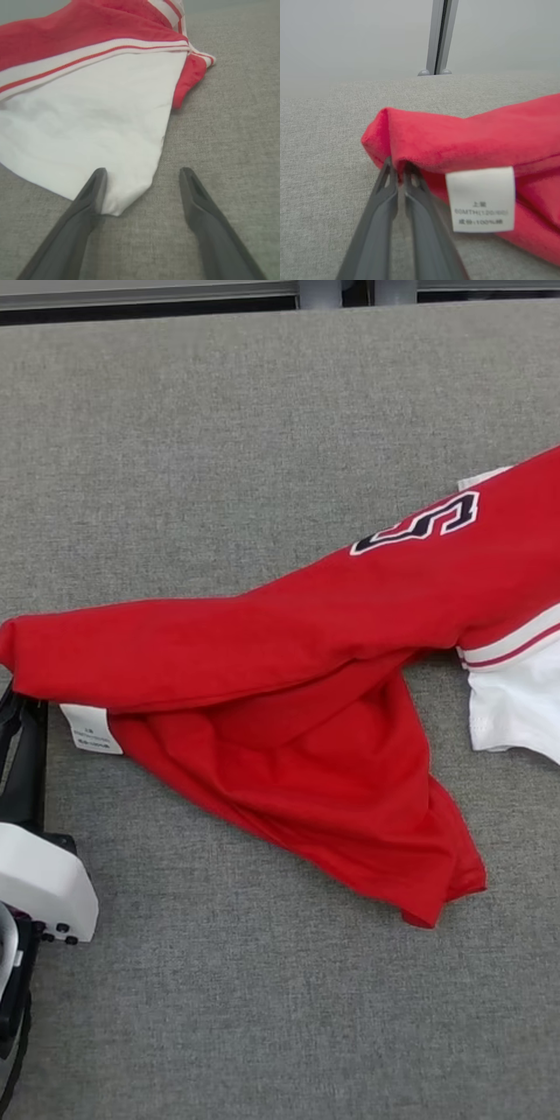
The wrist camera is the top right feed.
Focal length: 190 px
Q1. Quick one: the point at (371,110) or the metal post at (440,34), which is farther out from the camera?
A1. The metal post at (440,34)

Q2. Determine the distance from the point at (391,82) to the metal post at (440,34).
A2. ~15.5 inches

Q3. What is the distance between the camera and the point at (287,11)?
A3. ~17.1 inches

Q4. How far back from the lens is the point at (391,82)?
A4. ~10.9 inches

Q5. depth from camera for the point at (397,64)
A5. ~23.2 inches

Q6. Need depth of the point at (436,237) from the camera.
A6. ~2.4 inches

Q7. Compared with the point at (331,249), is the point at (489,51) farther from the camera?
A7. Yes

